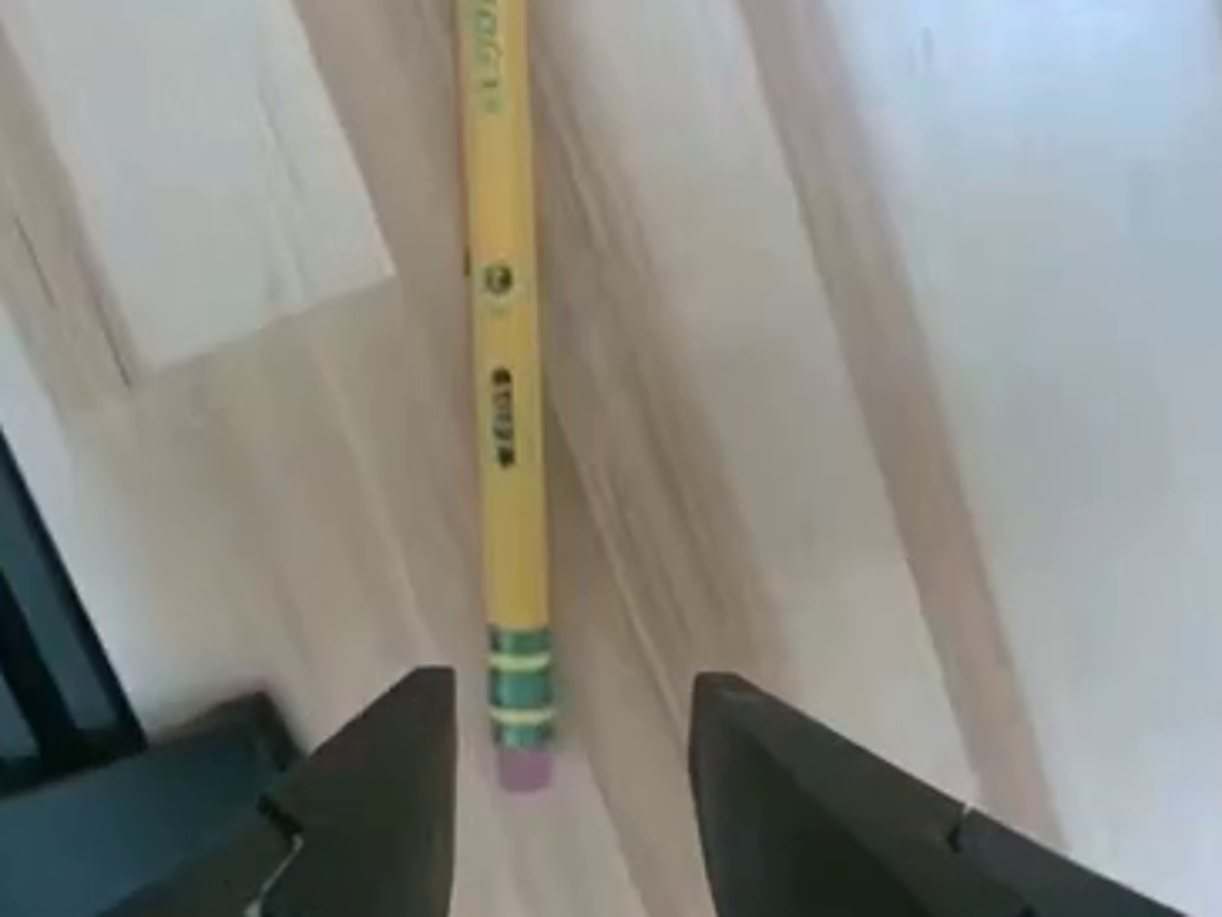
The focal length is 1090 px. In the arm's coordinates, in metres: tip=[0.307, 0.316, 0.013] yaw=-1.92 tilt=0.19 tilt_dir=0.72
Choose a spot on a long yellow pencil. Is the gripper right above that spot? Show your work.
Long yellow pencil: at (511, 183)
Where the gripper would land: (594, 625)
Offset right in the image ≈ -0.010 m
Offset up in the image ≈ 0.052 m
Image right, in the arm's axes = (cos(yaw), sin(yaw)) = (cos(-1.92), sin(-1.92)) = (-0.342, -0.940)
Image up, in the arm's axes = (-sin(yaw), cos(yaw)) = (0.940, -0.342)
Move = offset right * image right + offset up * image up = -0.010 * (-0.342, -0.940) + 0.052 * (0.940, -0.342) = (0.052, -0.008) m
New position = tip + move = (0.307, 0.316) + (0.052, -0.008) = (0.359, 0.308) m
Distance to move = sqrt(0.052^2 + (-0.008)^2) = 0.053 m
Lined up (within 0.02 m)? 0.053 >= 0.02, so no
